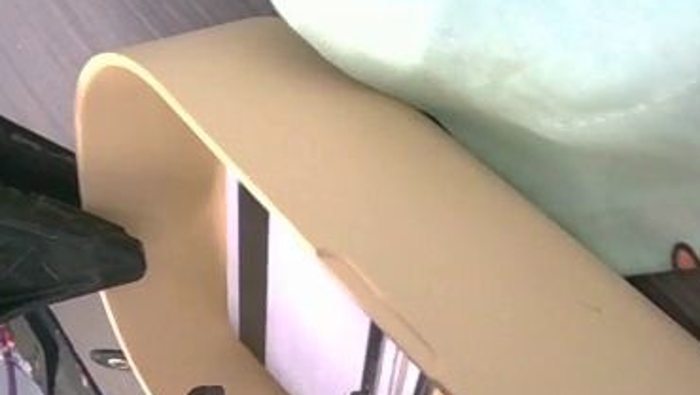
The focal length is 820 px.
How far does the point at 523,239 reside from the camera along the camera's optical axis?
0.121 meters

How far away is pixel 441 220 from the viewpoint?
12.0 cm

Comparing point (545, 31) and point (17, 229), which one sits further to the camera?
point (17, 229)

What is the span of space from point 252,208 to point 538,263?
3.42 inches

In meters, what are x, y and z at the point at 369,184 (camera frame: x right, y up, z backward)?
(0.003, 0.002, -0.124)

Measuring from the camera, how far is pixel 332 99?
0.456 ft

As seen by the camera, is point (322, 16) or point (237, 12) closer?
point (322, 16)

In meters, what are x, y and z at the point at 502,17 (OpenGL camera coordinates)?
(0.020, 0.023, -0.112)

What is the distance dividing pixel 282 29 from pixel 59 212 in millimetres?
67

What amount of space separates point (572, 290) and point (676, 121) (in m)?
0.027

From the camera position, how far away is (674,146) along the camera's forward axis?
0.104 m

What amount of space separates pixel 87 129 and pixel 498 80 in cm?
9.4

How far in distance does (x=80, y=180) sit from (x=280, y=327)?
58 millimetres

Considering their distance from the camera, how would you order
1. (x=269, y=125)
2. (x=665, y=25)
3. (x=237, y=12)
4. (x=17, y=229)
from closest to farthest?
(x=665, y=25) < (x=269, y=125) < (x=17, y=229) < (x=237, y=12)

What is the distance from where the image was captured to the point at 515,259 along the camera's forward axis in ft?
0.385

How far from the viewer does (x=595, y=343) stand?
0.108m

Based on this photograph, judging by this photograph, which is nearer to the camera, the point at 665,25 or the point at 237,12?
the point at 665,25

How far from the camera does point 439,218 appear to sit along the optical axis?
121mm

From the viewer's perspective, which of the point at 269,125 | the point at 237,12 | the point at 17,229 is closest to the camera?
the point at 269,125

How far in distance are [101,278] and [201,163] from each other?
37 millimetres

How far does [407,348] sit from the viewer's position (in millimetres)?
101

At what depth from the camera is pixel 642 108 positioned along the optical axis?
103 millimetres

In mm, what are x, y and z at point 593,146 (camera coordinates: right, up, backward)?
(33, 7, -116)
